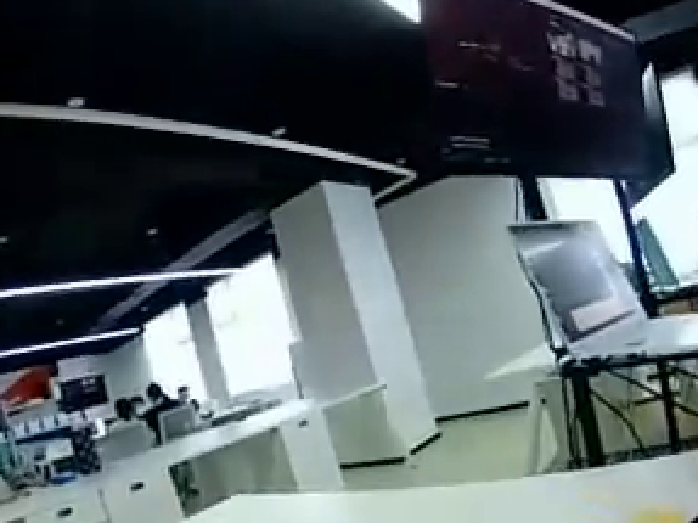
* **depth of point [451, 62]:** 0.74 meters.
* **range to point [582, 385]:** 0.83 meters.
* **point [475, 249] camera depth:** 4.75 meters.
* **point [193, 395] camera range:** 5.49 meters.
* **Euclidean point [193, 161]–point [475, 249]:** 2.66 meters.
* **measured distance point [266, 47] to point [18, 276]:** 3.18 meters.
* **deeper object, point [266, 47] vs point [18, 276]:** Point [18, 276].
